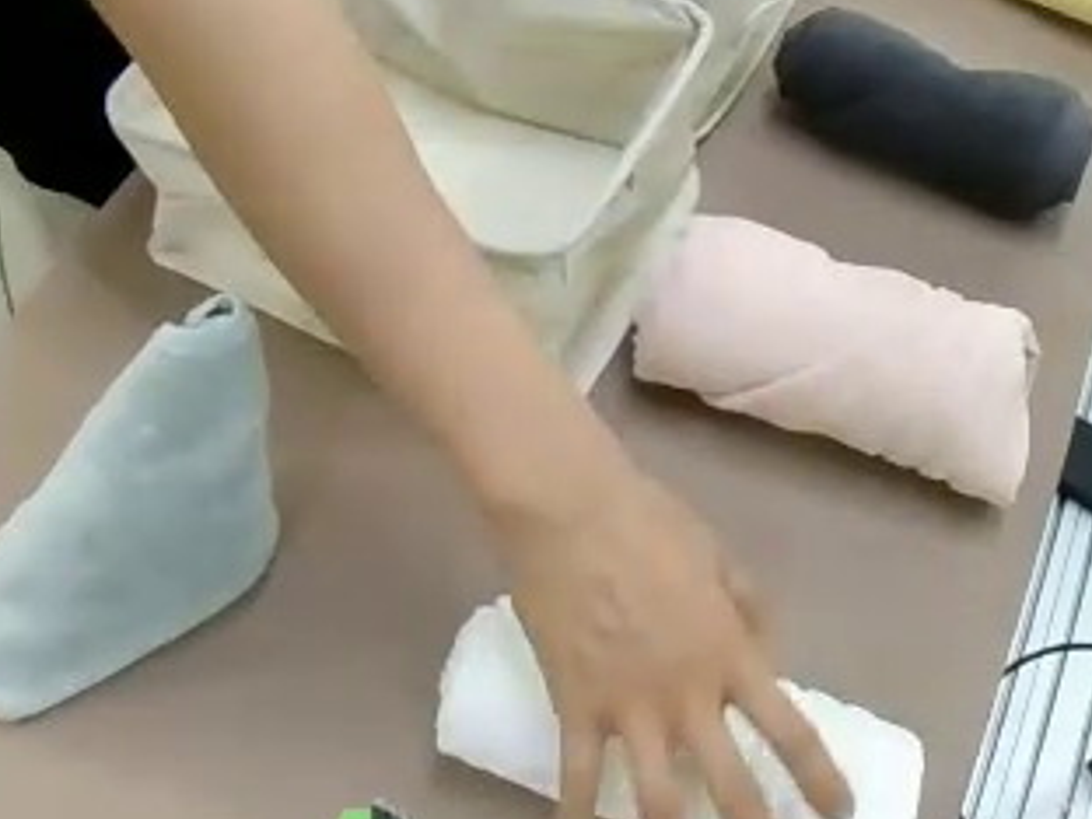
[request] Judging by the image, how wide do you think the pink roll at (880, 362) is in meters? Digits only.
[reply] 0.094
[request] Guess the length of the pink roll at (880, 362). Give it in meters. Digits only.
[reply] 0.208
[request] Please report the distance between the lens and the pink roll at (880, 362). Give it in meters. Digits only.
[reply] 0.647
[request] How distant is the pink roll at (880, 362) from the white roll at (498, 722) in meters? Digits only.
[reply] 0.266
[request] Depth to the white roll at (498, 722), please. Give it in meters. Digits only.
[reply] 0.542
